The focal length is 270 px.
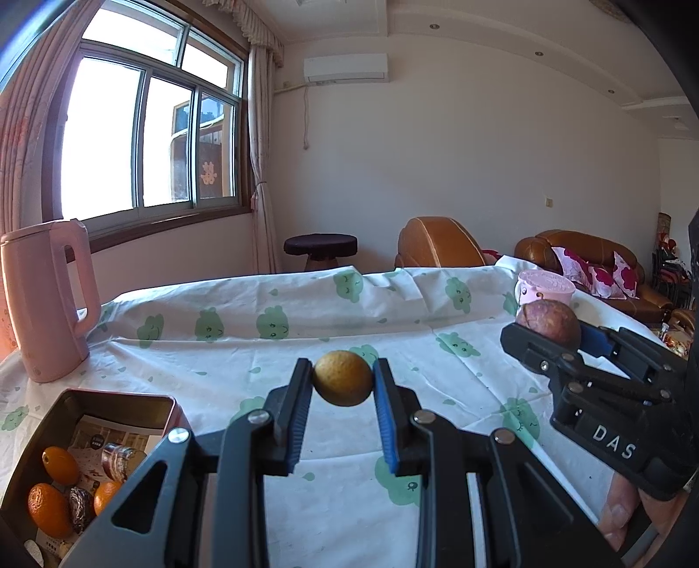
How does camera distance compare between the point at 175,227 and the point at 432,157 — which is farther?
the point at 432,157

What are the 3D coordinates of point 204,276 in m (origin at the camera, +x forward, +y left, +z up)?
(1.632, 0.925, 0.154)

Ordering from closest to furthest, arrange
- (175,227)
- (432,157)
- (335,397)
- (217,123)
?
(335,397) < (175,227) < (217,123) < (432,157)

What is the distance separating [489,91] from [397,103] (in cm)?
98.6

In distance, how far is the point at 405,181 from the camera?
2.225 meters

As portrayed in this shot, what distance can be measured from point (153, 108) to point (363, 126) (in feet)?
5.863

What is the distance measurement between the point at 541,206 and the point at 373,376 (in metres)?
2.956

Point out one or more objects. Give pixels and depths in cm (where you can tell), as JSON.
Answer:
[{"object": "pink jug", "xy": [46, 297]}, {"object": "small yellow-orange fruit", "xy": [343, 378], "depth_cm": 10.8}, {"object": "open metal tin", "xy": [126, 400], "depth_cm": 16.1}, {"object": "worktop", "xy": [493, 389], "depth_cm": 23.4}]

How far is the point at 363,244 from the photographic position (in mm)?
2488

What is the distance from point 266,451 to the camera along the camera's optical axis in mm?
68

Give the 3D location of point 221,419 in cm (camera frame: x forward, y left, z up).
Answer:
(20.6, 10.8, -10.8)

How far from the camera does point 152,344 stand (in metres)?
0.296

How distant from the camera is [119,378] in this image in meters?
0.234

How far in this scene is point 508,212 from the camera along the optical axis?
7.020 ft

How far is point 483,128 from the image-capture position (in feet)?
6.199

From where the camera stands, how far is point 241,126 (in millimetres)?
1847

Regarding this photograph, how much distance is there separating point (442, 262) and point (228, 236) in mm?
1550

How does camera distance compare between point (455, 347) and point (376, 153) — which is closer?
point (455, 347)
